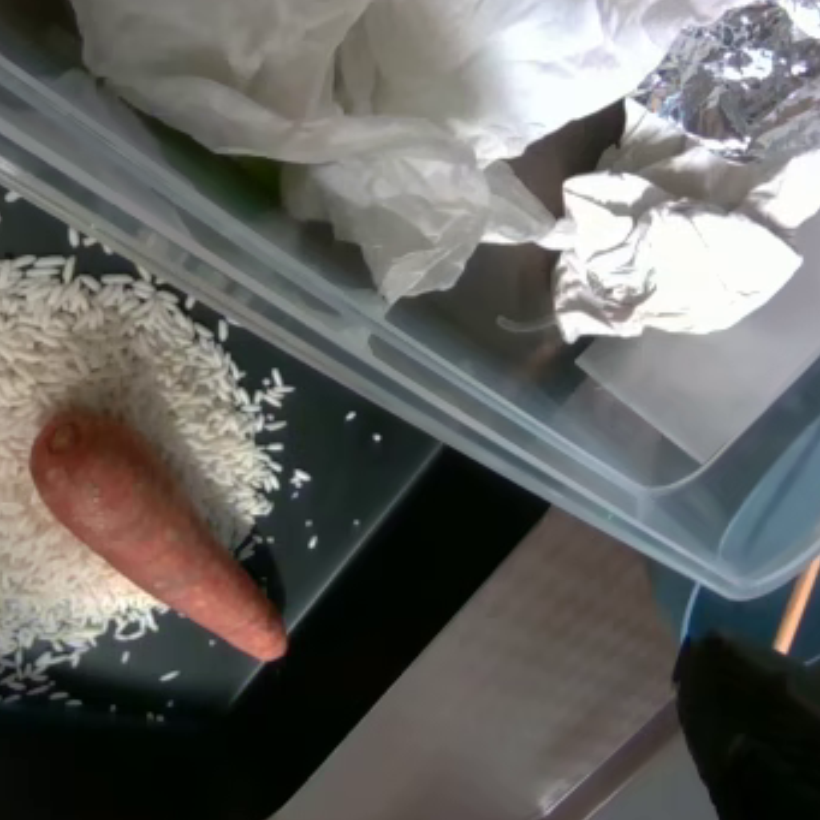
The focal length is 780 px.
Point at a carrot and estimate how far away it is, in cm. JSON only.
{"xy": [109, 494], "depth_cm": 18.1}
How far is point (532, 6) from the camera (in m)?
0.136
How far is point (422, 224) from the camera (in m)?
0.159
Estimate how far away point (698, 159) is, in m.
0.196
